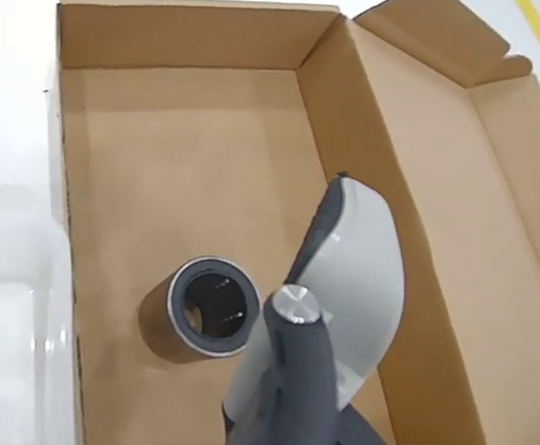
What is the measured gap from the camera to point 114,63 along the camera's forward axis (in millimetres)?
326

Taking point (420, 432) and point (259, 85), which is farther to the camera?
point (259, 85)

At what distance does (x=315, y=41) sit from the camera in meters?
0.37

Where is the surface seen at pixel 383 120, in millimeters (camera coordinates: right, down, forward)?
(73, -68, 330)

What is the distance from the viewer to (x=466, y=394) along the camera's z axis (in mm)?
290

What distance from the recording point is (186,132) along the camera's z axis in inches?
13.33

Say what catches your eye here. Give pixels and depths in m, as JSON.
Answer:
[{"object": "black cylinder", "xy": [207, 311], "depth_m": 0.280}]

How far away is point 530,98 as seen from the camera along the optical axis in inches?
19.59

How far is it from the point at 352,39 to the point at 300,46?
0.04 meters

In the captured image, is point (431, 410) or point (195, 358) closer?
point (195, 358)

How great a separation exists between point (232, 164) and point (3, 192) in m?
0.17

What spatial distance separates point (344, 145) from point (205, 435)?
0.726 ft

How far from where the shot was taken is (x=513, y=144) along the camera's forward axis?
48.6cm

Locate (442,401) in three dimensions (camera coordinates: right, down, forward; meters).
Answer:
(0.096, 0.102, 0.302)

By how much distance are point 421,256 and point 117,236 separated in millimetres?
190

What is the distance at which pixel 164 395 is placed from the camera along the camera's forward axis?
27.5 centimetres

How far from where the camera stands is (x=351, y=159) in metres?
0.35

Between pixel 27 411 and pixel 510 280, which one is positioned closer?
pixel 27 411
